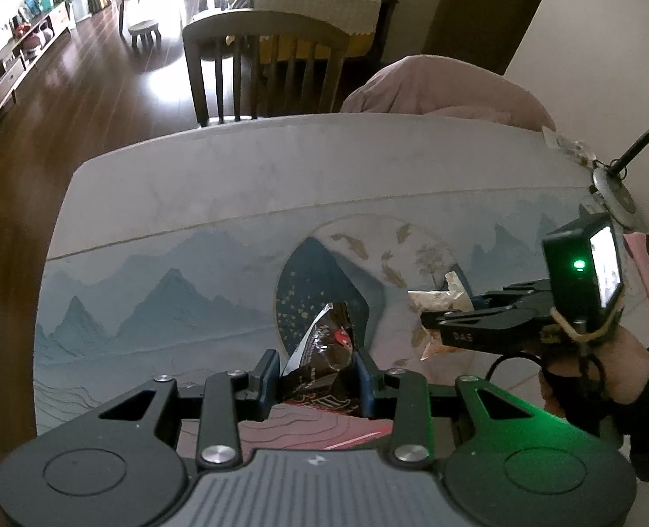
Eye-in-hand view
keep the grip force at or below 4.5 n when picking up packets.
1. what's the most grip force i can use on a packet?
4.5 n
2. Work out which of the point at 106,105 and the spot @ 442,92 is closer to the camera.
the spot @ 442,92
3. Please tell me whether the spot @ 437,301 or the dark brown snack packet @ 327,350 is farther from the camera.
the spot @ 437,301
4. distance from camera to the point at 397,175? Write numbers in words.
eighteen inches
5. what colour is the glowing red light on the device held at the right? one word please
green
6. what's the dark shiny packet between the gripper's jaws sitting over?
a table with a mountain design
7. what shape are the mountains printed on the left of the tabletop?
pointed, jagged peaks
